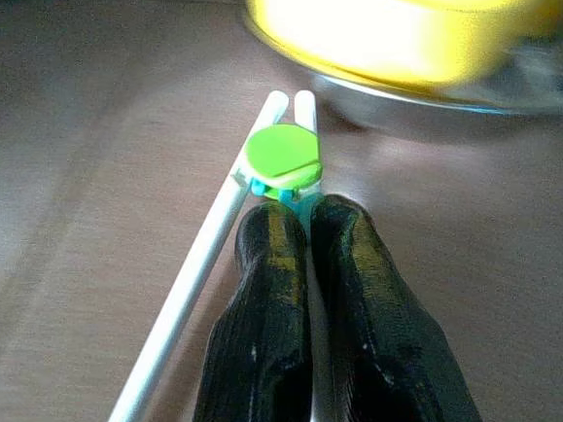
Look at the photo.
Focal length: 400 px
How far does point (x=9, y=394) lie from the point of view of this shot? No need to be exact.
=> The camera is 9 centimetres from point (x=9, y=394).
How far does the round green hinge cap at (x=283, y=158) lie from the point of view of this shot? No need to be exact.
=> The camera is 12 centimetres from the round green hinge cap at (x=283, y=158).
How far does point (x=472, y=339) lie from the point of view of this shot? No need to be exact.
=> The camera is 10 centimetres from point (x=472, y=339).
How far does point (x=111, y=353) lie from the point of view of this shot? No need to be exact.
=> The camera is 10 centimetres from point (x=111, y=353).
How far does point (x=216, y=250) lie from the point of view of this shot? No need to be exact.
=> The camera is 12 centimetres from point (x=216, y=250).
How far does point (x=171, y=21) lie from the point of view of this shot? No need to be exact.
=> The camera is 21 centimetres from point (x=171, y=21).
